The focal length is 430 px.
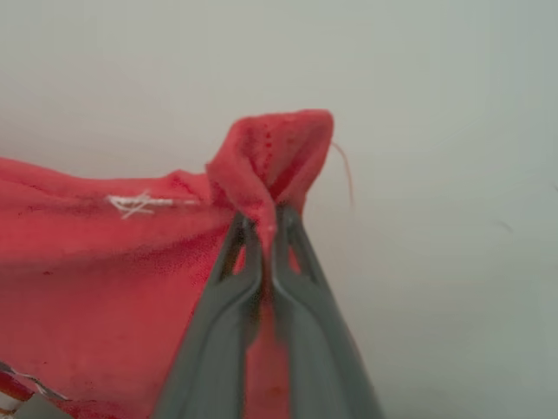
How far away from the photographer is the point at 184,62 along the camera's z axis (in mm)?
218

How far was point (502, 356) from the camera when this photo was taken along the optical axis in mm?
290

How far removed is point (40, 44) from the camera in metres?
0.22

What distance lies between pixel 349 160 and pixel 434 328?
132 millimetres

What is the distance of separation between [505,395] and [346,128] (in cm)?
22.9

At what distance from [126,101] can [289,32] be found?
0.10 meters

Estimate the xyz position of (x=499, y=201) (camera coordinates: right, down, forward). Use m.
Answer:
(0.121, -0.005, 0.237)

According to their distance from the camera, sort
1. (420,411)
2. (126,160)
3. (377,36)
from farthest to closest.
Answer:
(420,411), (126,160), (377,36)

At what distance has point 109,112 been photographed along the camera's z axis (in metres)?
0.24

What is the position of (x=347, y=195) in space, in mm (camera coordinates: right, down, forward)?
(38, -9, 245)

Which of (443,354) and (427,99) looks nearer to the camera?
(427,99)

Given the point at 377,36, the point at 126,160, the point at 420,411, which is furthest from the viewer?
the point at 420,411

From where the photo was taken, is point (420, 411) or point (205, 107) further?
point (420, 411)

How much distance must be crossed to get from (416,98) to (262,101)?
79mm

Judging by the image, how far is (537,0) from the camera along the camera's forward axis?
0.19 meters

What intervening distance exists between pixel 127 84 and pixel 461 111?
177 mm

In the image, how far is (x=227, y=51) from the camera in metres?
0.21

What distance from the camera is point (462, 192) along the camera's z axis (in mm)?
237

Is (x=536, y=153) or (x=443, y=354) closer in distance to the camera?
(x=536, y=153)

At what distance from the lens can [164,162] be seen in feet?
0.81

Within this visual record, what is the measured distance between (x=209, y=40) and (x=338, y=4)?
2.60 inches

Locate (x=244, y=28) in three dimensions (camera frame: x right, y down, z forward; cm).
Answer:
(-1.7, -9.1, 20.7)

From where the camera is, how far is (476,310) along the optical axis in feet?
0.90
